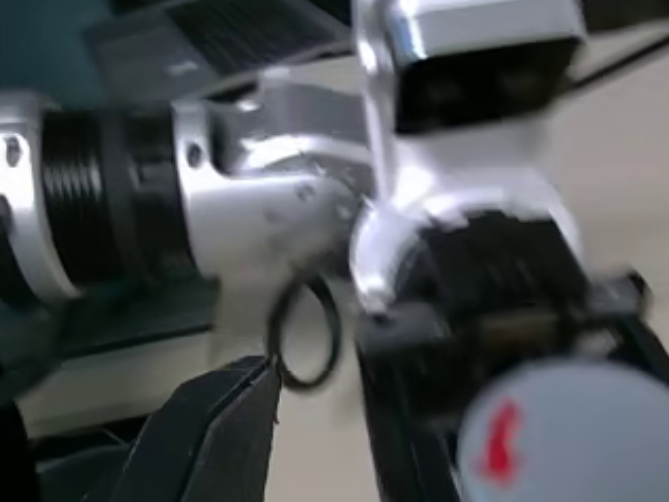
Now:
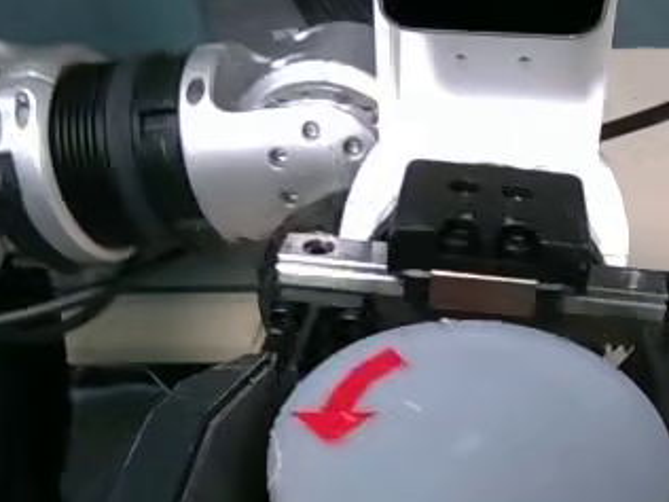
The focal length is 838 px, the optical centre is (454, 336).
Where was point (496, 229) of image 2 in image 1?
moved
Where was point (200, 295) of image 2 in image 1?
[141, 346]
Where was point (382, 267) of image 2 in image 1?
moved
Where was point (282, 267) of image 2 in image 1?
moved
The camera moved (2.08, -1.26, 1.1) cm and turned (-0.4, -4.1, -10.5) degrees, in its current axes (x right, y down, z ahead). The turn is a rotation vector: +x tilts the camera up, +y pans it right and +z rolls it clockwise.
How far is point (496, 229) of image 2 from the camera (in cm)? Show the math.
Match in image 1: it moved, so can't triangulate
Depth by eye ≈ 16.3 cm
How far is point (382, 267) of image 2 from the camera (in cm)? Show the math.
Match in image 1: it moved, so can't triangulate
Depth by eye ≈ 16.5 cm
